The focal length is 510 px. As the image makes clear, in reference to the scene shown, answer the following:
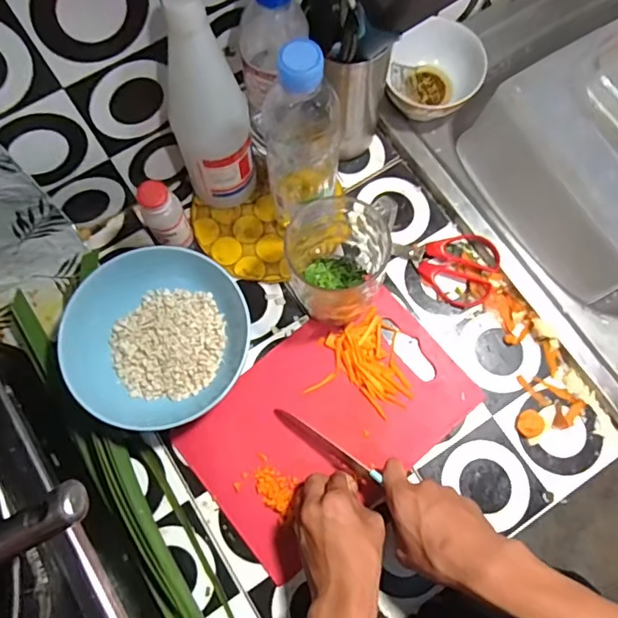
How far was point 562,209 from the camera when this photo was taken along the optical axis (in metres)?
0.580

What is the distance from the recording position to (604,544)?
3.896 ft

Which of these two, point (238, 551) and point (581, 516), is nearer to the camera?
point (238, 551)

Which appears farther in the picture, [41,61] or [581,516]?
[581,516]

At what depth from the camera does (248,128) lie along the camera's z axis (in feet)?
1.582

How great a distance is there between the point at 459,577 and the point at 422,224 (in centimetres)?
35.8

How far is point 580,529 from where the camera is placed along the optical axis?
119.8cm

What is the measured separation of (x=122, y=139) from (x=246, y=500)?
37.1 cm

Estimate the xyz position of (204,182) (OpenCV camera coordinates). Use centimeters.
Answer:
(-10.6, -12.9, 52.2)

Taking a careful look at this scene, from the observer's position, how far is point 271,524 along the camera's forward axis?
1.619 ft

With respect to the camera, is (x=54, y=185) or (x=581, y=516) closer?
(x=54, y=185)

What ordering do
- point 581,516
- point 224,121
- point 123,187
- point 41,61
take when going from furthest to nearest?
point 581,516 → point 123,187 → point 224,121 → point 41,61

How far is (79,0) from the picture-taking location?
41.4 cm

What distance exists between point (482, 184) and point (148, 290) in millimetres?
440

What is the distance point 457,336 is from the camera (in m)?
0.550

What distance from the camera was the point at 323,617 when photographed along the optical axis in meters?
0.392

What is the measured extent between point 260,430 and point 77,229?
0.961 feet

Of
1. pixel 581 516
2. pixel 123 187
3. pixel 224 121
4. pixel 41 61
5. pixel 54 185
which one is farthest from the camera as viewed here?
pixel 581 516

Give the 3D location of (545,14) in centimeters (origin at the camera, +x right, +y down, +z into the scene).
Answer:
(29.7, -36.9, 64.1)

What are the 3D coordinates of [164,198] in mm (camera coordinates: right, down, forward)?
(-135, -103, 477)

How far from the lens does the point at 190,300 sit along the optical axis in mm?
530

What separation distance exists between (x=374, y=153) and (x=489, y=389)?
0.981 ft

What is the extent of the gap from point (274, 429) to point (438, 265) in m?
0.251
